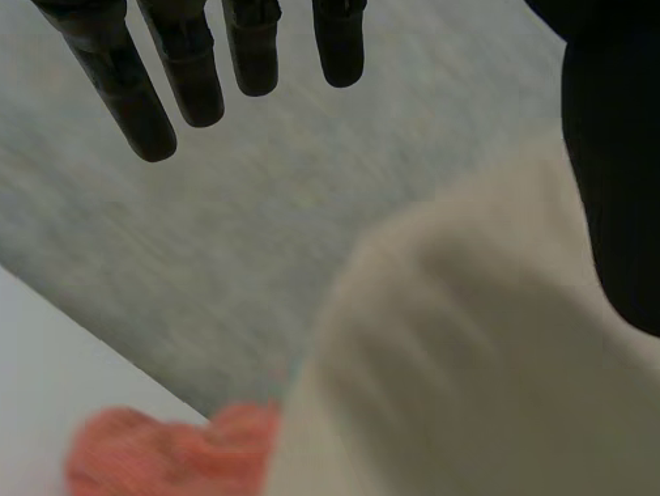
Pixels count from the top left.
[INFO] depth of point (x=241, y=115): 53 cm.
[INFO] point (x=460, y=109) z distance from camera: 56 cm.
[INFO] viewer distance to point (x=288, y=58): 52 cm.
[INFO] point (x=306, y=139) camera distance: 54 cm.
